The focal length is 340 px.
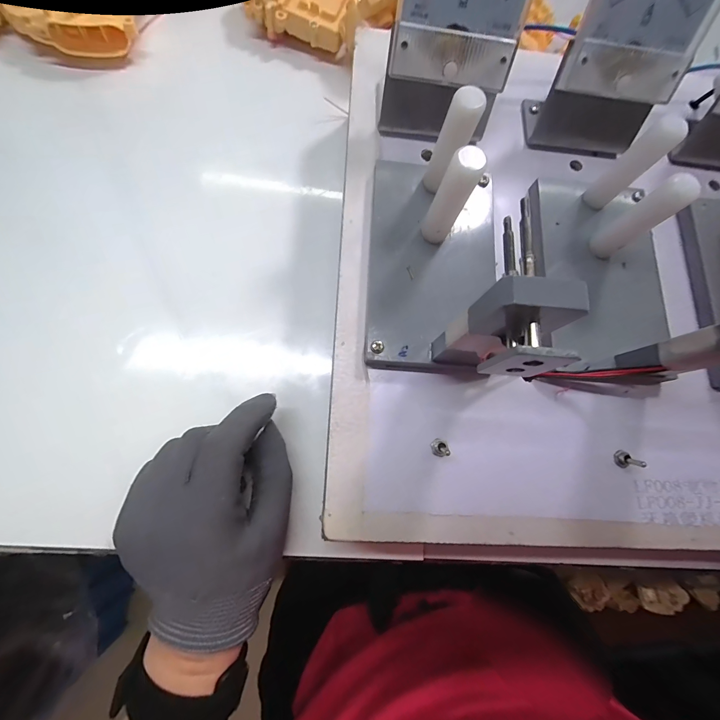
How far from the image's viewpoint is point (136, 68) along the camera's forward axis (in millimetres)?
296

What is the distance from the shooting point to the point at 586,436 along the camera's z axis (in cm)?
18.4

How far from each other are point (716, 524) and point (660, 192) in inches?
6.72

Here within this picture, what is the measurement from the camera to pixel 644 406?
0.191 metres

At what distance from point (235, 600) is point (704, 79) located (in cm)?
45.0

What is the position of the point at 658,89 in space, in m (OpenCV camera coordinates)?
(0.170, -0.154, 0.196)

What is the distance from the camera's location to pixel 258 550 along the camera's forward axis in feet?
0.605

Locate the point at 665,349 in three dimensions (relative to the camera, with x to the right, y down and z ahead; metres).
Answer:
(0.138, -0.005, 0.156)

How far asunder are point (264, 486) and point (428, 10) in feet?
0.862

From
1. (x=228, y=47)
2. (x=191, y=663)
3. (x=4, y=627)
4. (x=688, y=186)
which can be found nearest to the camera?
(x=688, y=186)

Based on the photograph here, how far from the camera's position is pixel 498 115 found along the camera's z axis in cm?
23.0

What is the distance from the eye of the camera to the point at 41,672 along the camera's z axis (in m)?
0.458

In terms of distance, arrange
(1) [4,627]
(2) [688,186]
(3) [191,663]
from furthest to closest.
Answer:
(1) [4,627], (3) [191,663], (2) [688,186]

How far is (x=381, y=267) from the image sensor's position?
0.188 metres

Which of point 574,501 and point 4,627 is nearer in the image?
point 574,501

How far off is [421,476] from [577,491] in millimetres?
83

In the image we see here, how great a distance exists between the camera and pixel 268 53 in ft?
1.033

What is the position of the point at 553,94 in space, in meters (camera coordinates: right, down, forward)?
(0.115, -0.157, 0.204)

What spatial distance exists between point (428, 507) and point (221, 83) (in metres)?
0.380

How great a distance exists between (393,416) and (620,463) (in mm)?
122

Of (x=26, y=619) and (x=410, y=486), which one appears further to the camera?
(x=26, y=619)

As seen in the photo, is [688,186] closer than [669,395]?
Yes

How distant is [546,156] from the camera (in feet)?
0.750
